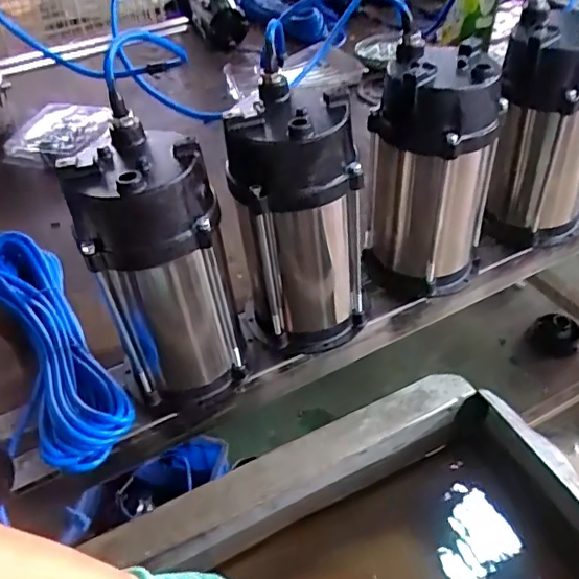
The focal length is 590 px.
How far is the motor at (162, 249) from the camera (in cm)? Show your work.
Endpoints: (109, 91), (215, 395)
True span ≈ 30.3 cm
Span in pixels = √((215 − 109)² + (395 − 91)²) = 322 px
Distance from the camera = focal length × true span / span in pixels = 590 × 30.3 / 322 = 55.5 cm
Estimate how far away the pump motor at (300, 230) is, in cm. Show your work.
Endpoints: (274, 73), (326, 349)
True span ≈ 28.5 cm
Span in pixels = √((326 − 274)² + (349 − 73)²) = 281 px
Distance from the camera = focal length × true span / span in pixels = 590 × 28.5 / 281 = 59.8 cm
